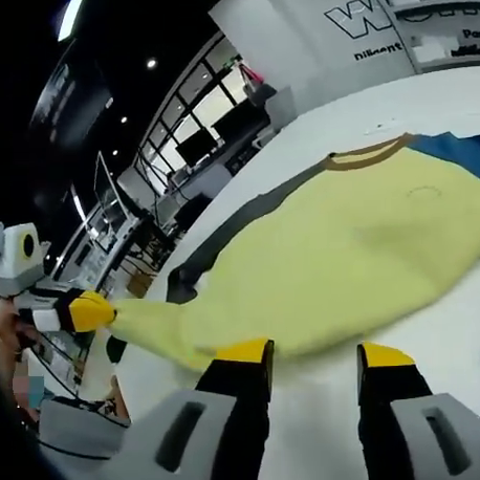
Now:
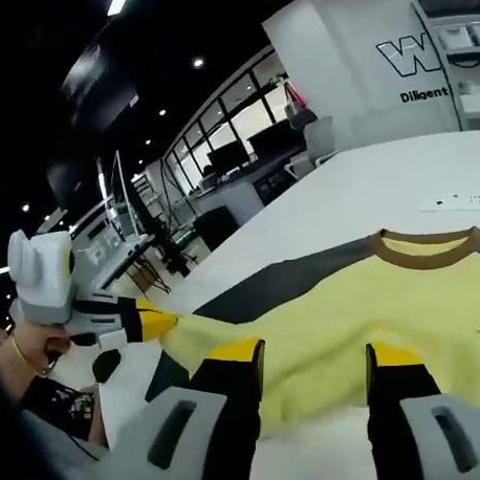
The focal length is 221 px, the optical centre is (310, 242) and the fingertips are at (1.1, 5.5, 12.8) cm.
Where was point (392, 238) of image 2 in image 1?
[339, 156]
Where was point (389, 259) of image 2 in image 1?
[336, 169]
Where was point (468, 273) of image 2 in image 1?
[401, 161]
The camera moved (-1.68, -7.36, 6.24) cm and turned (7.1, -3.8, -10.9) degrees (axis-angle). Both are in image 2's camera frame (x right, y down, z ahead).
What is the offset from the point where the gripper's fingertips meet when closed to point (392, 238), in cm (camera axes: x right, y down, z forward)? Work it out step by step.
Same point in image 1: (339, 156)
Lens distortion: too large to triangulate
Depth by eye ≈ 26.8 cm
Right of the camera ≈ 10.4 cm
Down from the camera ≈ -0.5 cm
From the fingertips = (right, down, depth) - fingertips = (10.4, -0.5, 26.8) - (1.1, 5.5, 12.8) = (9.3, -6.0, 14.0) cm
Would closing now pinch that exact spot? no
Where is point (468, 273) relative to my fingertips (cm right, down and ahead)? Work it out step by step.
Same point in image 1: (401, 161)
Lens distortion: too large to triangulate
Depth by eye ≈ 17.0 cm
Right of the camera ≈ 15.1 cm
Down from the camera ≈ 2.9 cm
From the fingertips = (right, down, depth) - fingertips = (15.1, 2.9, 17.0) - (1.1, 5.5, 12.8) = (14.0, -2.6, 4.2) cm
Would closing now pinch that exact spot? no
